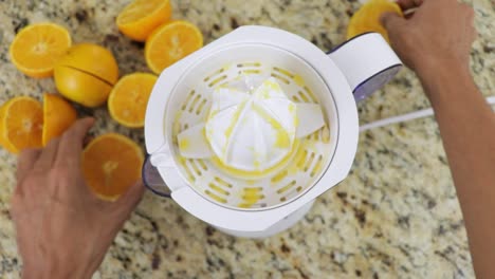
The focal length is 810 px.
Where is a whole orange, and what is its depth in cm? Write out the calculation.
Position in the image: (87, 74)
Edge pixels: (63, 95), (111, 53)
Size in the image = √((111 − 63)² + (95 − 53)²) = 64 px
True size ≈ 6.9 cm
Distance from the camera = focal length × true size / size in the image = 810 × 6.9 / 64 = 87.3 cm
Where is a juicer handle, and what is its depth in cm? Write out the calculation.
Position in the image: (366, 63)
Edge pixels: (334, 49), (395, 75)
Size in the image = √((395 − 334)² + (75 − 49)²) = 66 px
True size ≈ 5.8 cm
Distance from the camera = focal length × true size / size in the image = 810 × 5.8 / 66 = 71.2 cm
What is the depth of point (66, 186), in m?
0.839
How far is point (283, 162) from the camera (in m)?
0.744
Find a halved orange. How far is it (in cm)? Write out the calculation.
Position in the image: (111, 165)
Edge pixels: (101, 198), (122, 135)
Size in the image = √((122 − 101)² + (198 − 135)²) = 66 px
True size ≈ 7.2 cm
Distance from the camera = focal length × true size / size in the image = 810 × 7.2 / 66 = 88.4 cm
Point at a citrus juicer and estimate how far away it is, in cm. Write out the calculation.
Position in the image: (259, 126)
Edge pixels: (149, 187), (392, 52)
Size in the image = √((392 − 149)² + (187 − 52)²) = 278 px
True size ≈ 25.2 cm
Distance from the camera = focal length × true size / size in the image = 810 × 25.2 / 278 = 73.4 cm
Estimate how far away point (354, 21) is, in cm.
91.0
